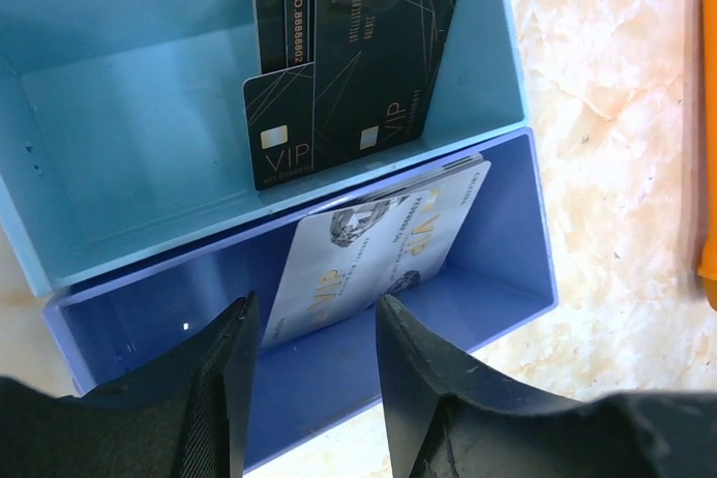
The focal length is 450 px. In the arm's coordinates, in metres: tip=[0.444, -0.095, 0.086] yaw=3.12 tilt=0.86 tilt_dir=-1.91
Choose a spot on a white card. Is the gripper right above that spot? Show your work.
White card: at (367, 258)
Going straight down, the gripper lands at: (295, 295)
Offset right in the image ≈ 0.030 m
Offset up in the image ≈ 0.014 m
Image right, in the arm's axes = (cos(yaw), sin(yaw)) = (cos(3.12), sin(3.12)) = (-1.000, 0.022)
Image up, in the arm's axes = (-sin(yaw), cos(yaw)) = (-0.022, -1.000)
Move = offset right × image right + offset up × image up = 0.030 × (-1.000, 0.022) + 0.014 × (-0.022, -1.000) = (-0.030, -0.013) m
Target = tip + move = (0.444, -0.095) + (-0.030, -0.013) = (0.414, -0.108) m
Distance to move = √((-0.030)² + (-0.013)²) = 0.033 m
Lined up (within 0.02 m)? 0.033 ≥ 0.02, so no
